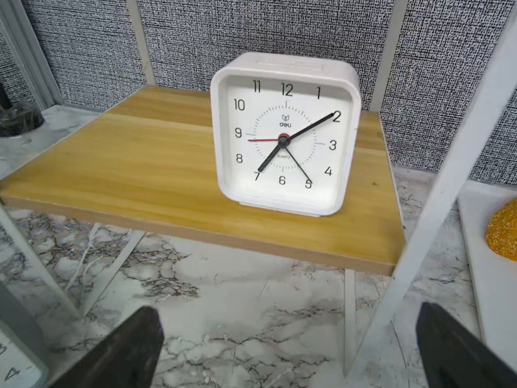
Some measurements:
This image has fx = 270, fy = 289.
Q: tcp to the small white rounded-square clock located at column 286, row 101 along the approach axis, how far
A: 96 mm in the pointing direction.
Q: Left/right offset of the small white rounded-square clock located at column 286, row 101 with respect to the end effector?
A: From here, 3 mm to the left.
